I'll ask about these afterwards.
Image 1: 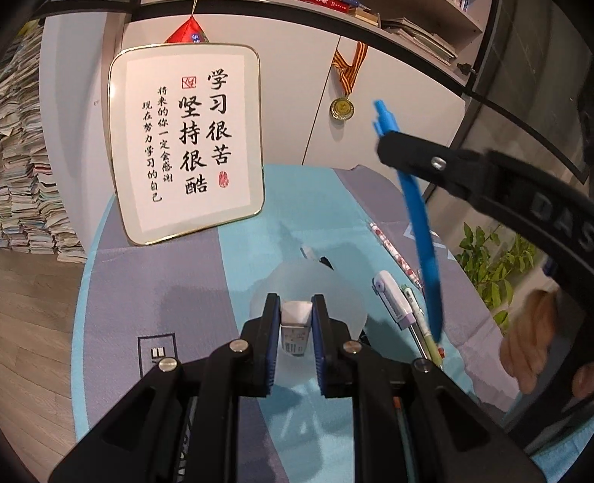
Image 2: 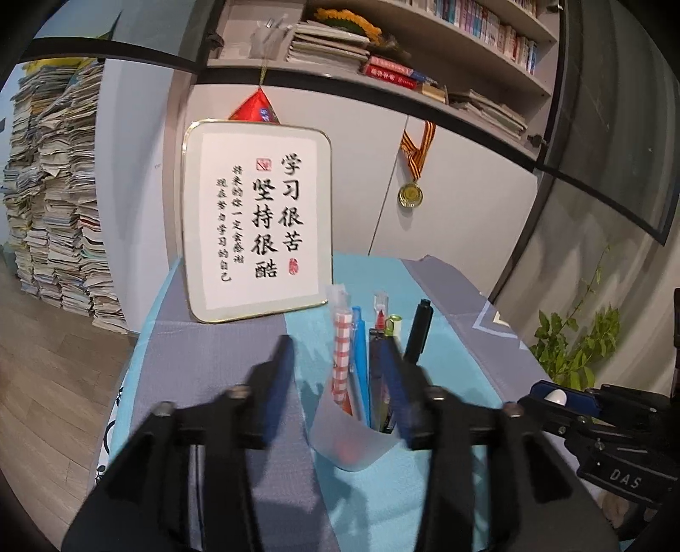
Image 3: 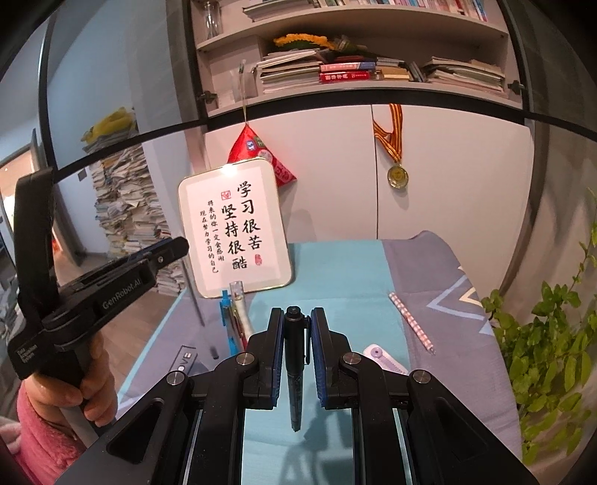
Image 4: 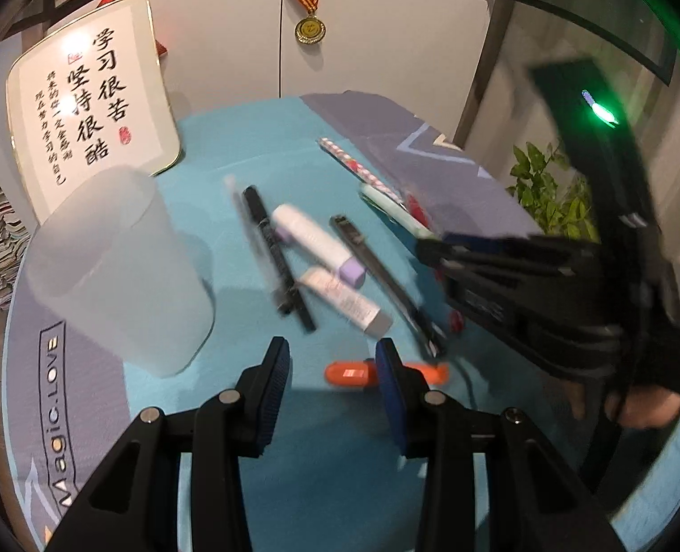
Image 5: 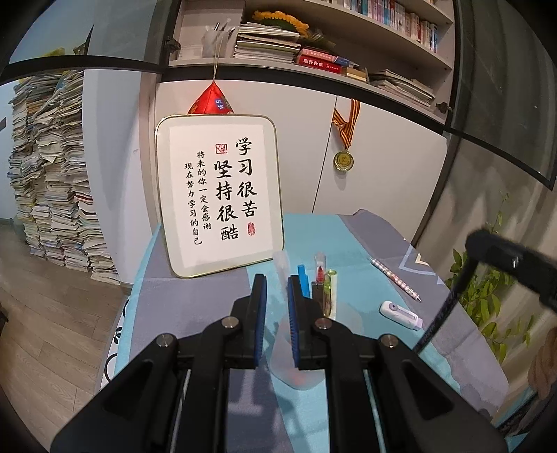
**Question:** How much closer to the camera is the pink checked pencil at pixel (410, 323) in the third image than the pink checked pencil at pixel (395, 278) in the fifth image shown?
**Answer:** 2 in

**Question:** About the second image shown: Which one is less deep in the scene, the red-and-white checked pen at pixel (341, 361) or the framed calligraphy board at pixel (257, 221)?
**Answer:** the red-and-white checked pen

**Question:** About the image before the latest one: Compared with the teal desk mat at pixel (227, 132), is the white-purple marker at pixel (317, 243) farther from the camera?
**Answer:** no

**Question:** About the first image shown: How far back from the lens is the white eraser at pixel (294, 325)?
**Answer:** roughly 5 in

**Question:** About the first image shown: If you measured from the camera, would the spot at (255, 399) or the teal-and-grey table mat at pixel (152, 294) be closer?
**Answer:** the spot at (255, 399)

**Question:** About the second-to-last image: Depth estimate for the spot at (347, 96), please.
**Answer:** roughly 16 in

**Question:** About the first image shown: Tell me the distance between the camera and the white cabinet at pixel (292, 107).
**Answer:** roughly 21 in

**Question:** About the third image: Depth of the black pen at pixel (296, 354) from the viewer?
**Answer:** roughly 5 in

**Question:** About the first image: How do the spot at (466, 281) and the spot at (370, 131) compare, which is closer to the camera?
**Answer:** the spot at (466, 281)

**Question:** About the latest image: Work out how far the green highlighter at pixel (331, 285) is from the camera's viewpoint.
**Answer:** roughly 7 in

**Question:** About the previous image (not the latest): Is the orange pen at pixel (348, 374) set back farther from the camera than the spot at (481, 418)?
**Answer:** yes

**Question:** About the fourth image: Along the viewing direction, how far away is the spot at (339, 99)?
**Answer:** roughly 15 in

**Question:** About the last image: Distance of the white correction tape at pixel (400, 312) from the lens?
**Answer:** roughly 11 in

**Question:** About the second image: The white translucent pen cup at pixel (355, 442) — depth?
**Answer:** roughly 6 in

